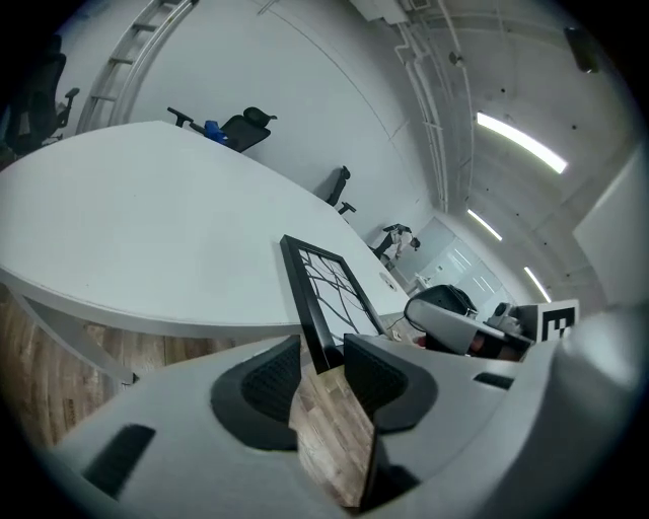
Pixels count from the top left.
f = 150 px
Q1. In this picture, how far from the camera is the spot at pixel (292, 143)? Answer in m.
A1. 1.76 metres

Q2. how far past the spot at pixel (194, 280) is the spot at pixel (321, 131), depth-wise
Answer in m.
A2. 1.68 metres

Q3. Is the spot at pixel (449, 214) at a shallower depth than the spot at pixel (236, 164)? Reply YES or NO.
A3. NO

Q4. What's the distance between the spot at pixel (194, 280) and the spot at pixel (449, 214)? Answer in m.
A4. 6.51 metres

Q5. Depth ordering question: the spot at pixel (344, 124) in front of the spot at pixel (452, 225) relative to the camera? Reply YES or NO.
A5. YES

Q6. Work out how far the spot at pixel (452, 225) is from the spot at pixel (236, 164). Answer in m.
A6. 6.22 metres

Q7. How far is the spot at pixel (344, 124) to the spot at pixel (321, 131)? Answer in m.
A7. 0.38 metres

